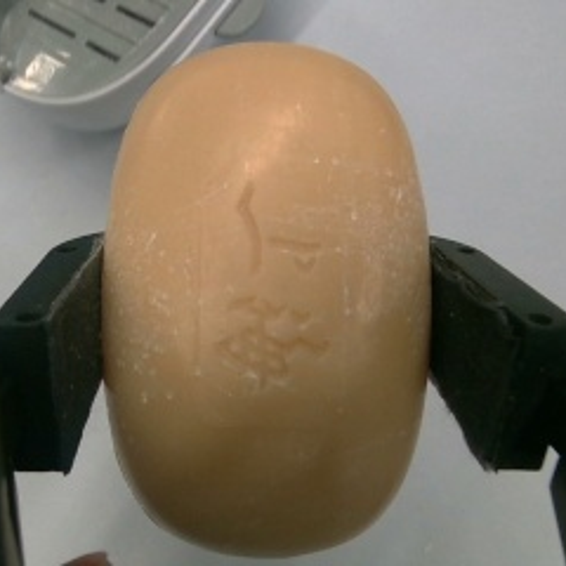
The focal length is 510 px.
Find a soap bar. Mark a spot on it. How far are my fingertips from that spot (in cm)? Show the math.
Where the fingertips would meet: pixel (251, 261), depth ≈ 10.8 cm
Soap bar: pixel (267, 260), depth ≈ 7.9 cm
Forward = object depth - fingertip depth = 7.9 - 10.8 = -2.9 cm
Right of the fingertips ≈ 0.1 cm
Down from the fingertips ≈ 0.1 cm
Straight-line distance = √(forward² + right² + down²) = √((-2.9)² + 0.1² + 0.1²) = 2.9 cm
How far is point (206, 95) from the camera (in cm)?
8.8
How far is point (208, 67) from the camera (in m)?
0.091
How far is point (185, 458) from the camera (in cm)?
8.1
